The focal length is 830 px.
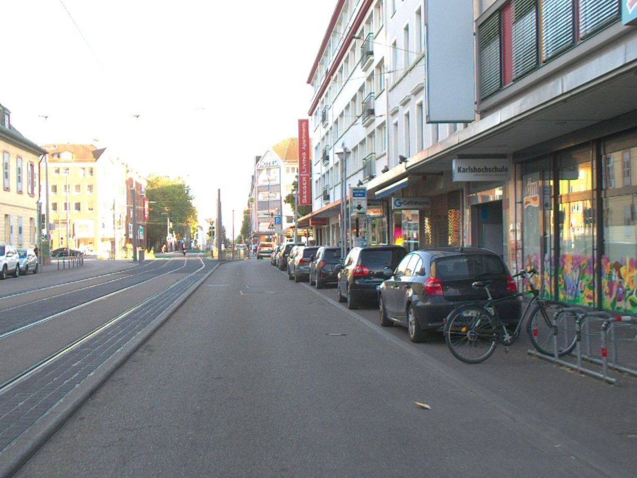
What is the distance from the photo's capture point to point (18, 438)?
20.2ft

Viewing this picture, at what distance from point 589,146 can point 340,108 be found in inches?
1533

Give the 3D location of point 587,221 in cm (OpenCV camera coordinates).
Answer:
(594, -37, 1882)

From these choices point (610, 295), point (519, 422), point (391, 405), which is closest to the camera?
point (519, 422)

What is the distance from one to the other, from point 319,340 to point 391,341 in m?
1.22

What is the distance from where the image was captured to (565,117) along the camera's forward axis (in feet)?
47.7

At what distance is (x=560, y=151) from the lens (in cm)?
1772

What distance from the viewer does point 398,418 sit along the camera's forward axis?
7559mm

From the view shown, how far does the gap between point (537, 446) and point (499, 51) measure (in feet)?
52.8

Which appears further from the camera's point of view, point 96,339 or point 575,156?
point 575,156

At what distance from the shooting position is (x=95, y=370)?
31.4 feet

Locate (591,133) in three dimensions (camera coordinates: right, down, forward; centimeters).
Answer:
(504, -186, 1574)

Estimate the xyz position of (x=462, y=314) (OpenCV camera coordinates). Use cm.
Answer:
(188, 95, 1105)

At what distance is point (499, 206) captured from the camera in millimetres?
24224

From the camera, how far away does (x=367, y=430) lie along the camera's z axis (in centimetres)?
705

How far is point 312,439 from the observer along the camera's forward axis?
671 centimetres

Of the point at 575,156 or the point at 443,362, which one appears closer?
the point at 443,362

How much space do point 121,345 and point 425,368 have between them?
4.50m

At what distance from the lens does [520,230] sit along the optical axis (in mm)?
19936

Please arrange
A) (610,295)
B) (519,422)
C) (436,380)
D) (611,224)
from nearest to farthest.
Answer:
(519,422)
(436,380)
(610,295)
(611,224)

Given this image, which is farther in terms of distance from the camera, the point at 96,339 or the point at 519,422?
the point at 96,339

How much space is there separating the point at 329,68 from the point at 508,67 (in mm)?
41356

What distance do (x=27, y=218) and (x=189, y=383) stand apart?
57.2 m
